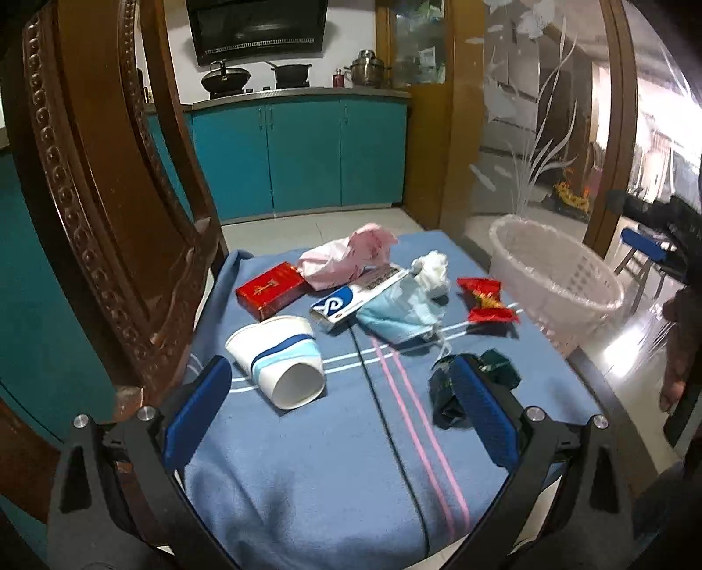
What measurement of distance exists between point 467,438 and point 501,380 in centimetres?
5.7

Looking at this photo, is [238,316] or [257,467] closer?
[257,467]

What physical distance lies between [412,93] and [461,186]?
718 millimetres

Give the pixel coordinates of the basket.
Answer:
[557, 281]

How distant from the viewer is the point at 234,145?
1.275 metres

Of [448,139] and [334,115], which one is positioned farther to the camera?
[334,115]

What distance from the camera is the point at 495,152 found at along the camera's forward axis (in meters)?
0.829

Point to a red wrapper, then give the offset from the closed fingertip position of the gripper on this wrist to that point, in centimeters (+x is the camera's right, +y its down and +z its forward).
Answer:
[485,301], offset (16.3, -1.3, 14.1)

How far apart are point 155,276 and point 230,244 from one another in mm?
1273

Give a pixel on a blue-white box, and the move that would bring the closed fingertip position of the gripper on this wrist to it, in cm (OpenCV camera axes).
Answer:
(351,298), offset (1.3, -1.5, 17.9)

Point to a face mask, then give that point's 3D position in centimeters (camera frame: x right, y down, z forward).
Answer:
(395, 316), at (5.4, 3.4, 26.1)

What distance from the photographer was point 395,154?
151.7cm

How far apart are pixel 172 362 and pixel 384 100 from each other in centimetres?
163.4

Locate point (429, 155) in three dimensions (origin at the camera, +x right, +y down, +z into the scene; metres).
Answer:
(0.488, -0.690, 1.305)

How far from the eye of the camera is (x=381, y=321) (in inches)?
10.72

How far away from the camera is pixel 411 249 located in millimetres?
435

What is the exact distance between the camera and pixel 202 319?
26.0 cm

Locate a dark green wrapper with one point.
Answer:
(448, 395)

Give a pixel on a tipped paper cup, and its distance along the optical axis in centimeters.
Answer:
(281, 362), 21.0 centimeters

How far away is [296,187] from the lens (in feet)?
4.961

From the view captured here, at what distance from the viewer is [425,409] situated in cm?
21.2

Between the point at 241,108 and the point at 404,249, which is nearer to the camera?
the point at 404,249

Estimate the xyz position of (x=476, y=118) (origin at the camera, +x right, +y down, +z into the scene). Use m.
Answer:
(0.567, -0.684, 0.869)
